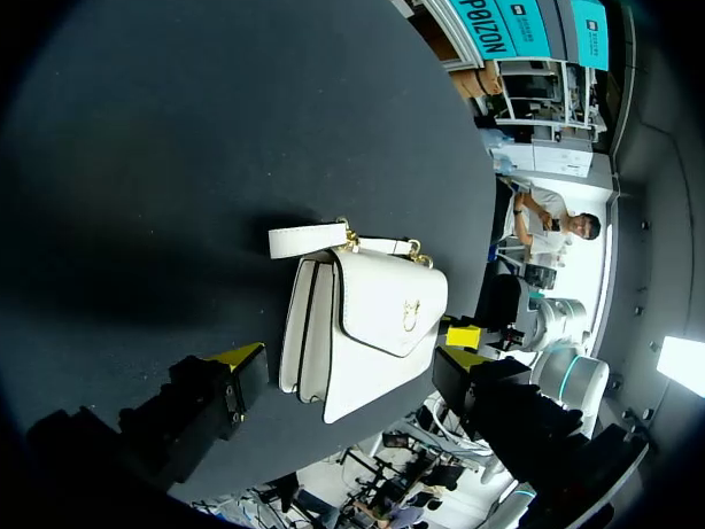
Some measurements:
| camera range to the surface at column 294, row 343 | 7.1 inches |
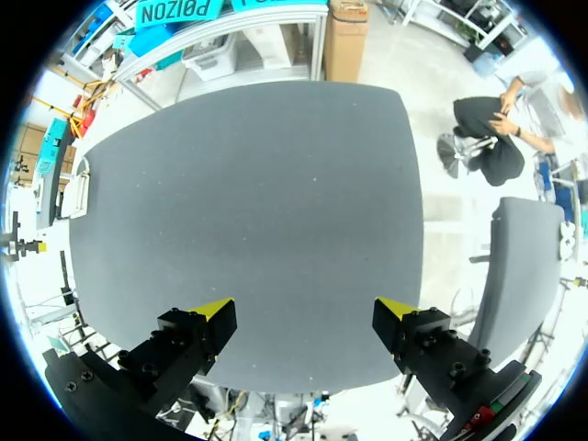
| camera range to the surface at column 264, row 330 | 13.1 inches |
